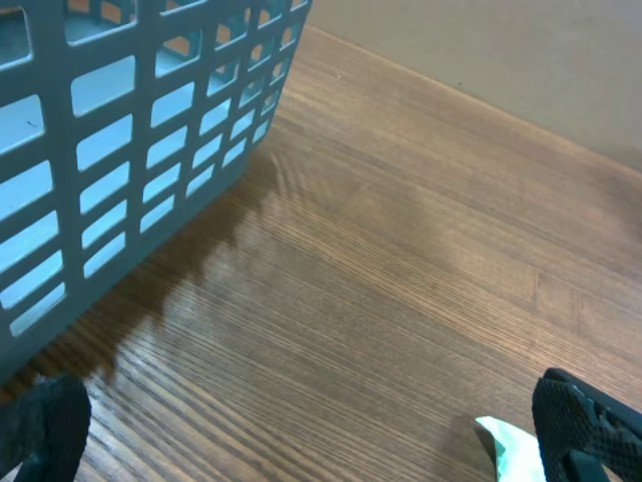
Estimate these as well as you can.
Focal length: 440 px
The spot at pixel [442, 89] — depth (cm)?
Somewhere near 56.4 cm.

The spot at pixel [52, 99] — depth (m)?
About 0.119 m.

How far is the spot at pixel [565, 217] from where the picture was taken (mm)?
Its depth is about 427 mm.

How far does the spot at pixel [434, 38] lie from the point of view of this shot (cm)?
I'd say 55.0 cm.

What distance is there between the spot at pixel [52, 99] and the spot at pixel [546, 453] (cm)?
roughly 15.0 cm

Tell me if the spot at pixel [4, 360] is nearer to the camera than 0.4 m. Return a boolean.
true

